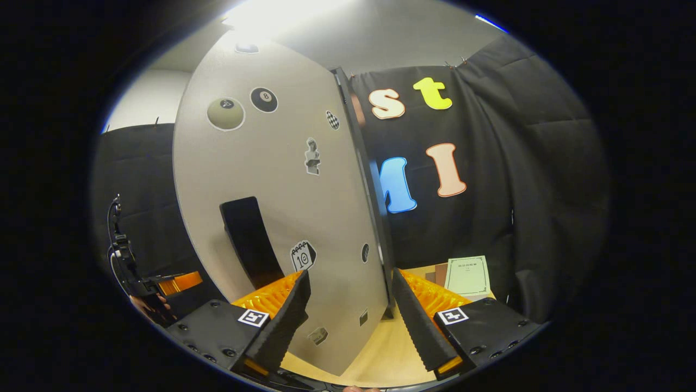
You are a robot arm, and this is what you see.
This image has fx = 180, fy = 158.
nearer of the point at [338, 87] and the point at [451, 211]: point at [338, 87]
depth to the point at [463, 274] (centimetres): 47.8
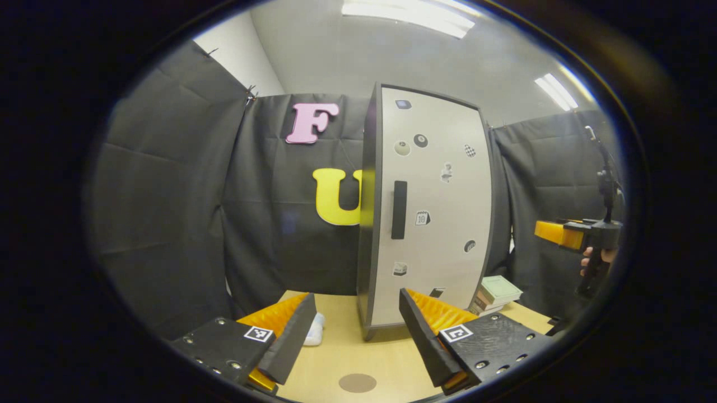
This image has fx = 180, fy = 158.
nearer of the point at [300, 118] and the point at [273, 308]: point at [273, 308]
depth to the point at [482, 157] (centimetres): 41.4
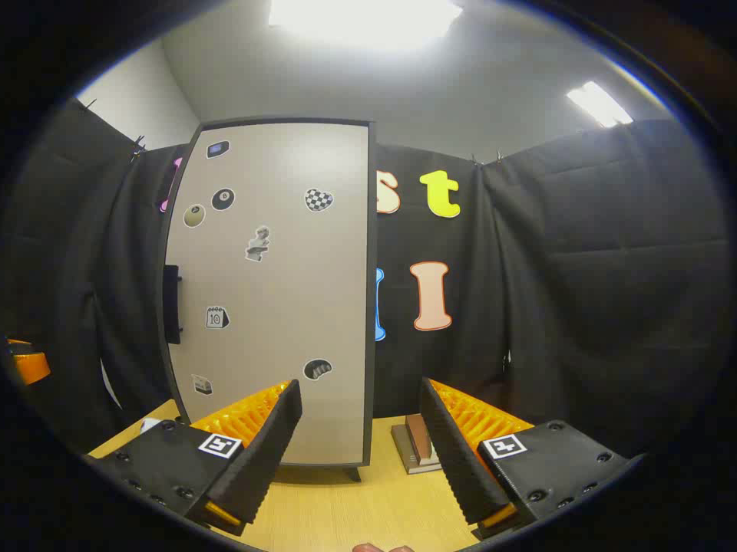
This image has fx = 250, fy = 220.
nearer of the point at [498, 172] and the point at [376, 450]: point at [376, 450]
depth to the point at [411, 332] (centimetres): 108.5
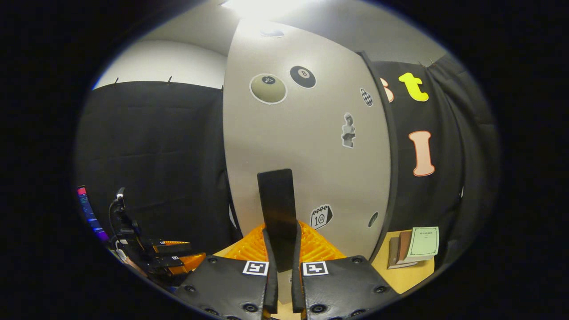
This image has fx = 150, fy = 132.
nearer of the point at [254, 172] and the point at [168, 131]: point at [254, 172]
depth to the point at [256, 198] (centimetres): 14.2
